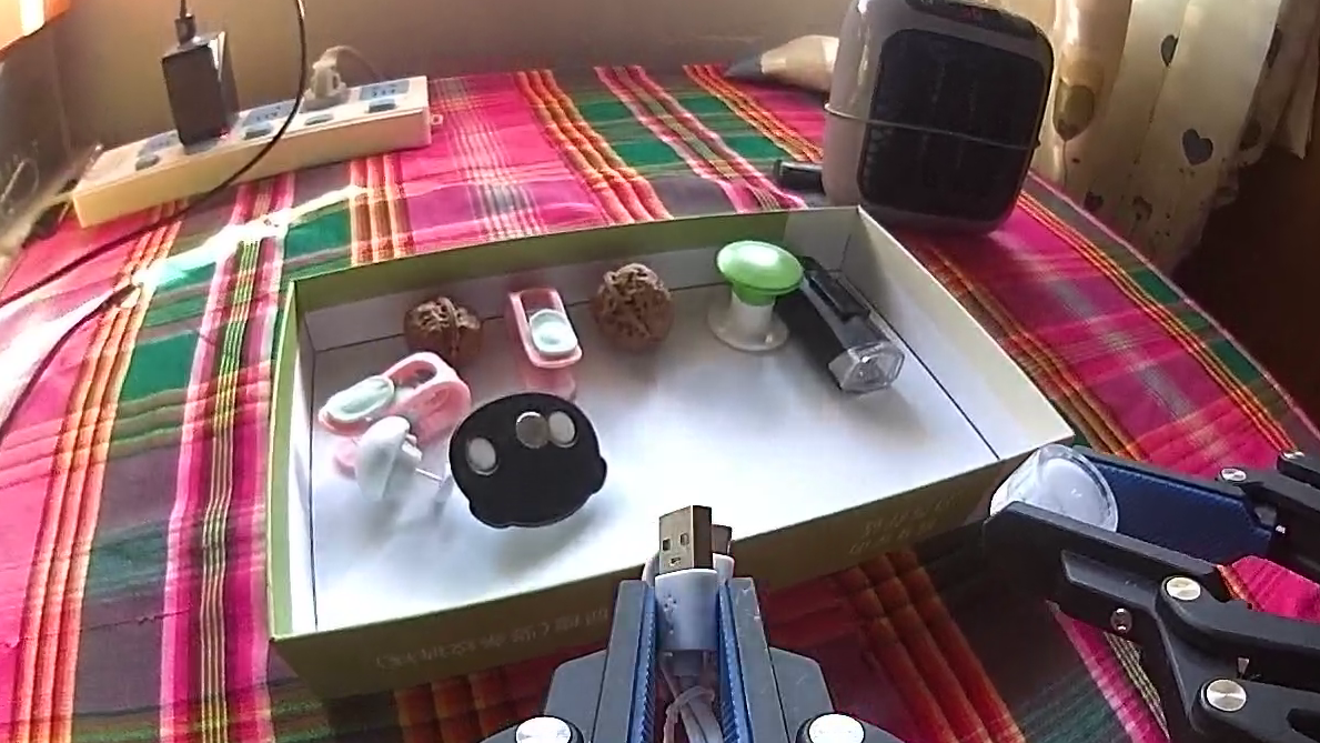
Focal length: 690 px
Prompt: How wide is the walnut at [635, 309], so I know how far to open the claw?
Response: 2.8 cm

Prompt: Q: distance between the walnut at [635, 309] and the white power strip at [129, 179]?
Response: 35.0 cm

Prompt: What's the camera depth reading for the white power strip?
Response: 30.1 cm

